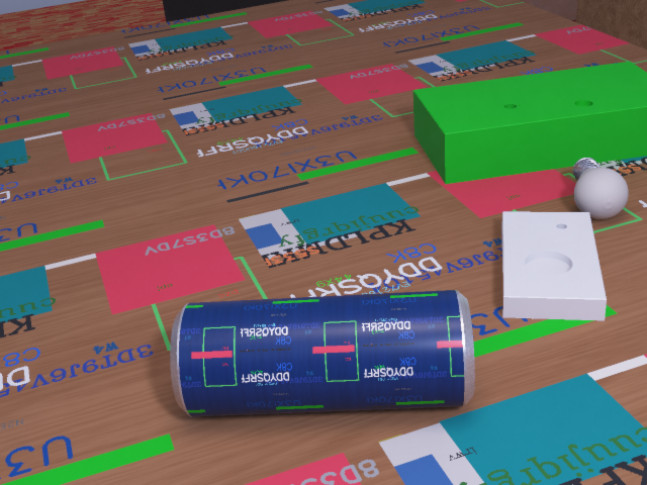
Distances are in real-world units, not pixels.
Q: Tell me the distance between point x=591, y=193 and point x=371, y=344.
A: Roughly 8.6 in
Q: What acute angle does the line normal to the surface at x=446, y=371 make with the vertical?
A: Roughly 75°
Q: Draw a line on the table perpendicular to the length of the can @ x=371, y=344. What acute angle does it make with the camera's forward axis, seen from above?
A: Roughly 2°
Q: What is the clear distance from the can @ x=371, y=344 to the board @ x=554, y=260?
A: Roughly 1.8 in
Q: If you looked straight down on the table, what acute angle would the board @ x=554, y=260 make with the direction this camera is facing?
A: Roughly 13°
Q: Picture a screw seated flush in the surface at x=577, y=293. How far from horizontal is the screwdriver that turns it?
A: Roughly 88°
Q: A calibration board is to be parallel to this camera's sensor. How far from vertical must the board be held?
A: Roughly 30°
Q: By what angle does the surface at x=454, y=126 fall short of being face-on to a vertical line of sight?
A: Roughly 1°
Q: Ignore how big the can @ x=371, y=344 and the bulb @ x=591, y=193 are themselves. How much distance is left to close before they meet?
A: Roughly 6.2 in
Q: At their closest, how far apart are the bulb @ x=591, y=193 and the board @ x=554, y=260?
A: Roughly 0.2 in
